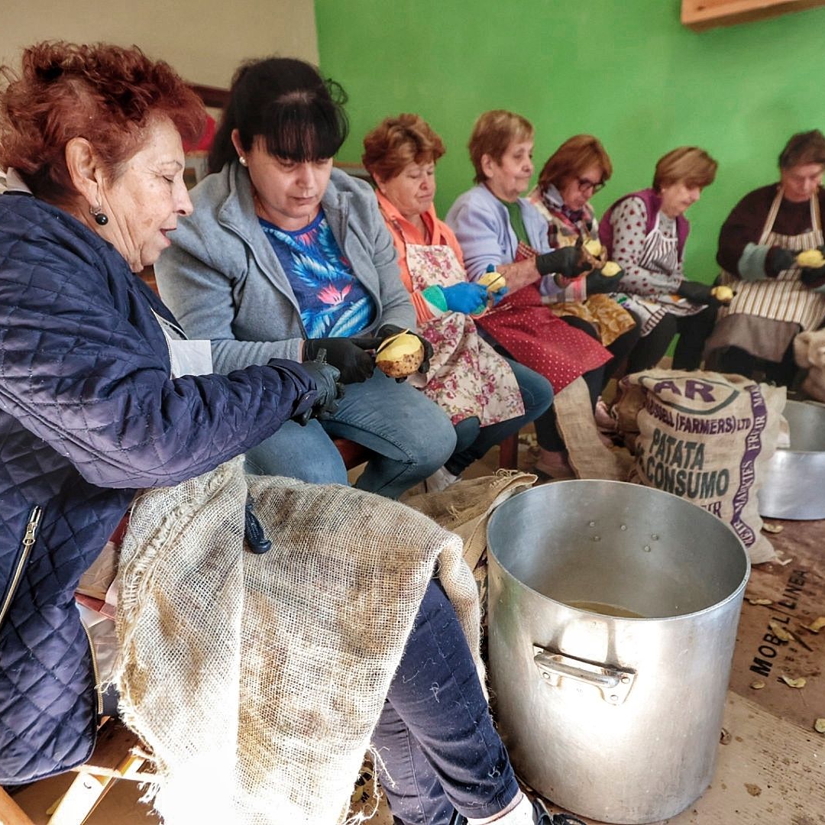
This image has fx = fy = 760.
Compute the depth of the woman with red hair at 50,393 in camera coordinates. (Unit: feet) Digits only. 2.7
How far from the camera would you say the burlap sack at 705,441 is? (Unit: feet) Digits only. 5.9
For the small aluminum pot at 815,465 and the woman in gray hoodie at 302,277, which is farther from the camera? small aluminum pot
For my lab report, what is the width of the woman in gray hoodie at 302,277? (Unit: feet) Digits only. 1.5
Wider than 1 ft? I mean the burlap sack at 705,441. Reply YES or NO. YES
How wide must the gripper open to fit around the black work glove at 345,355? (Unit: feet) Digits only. 0.3
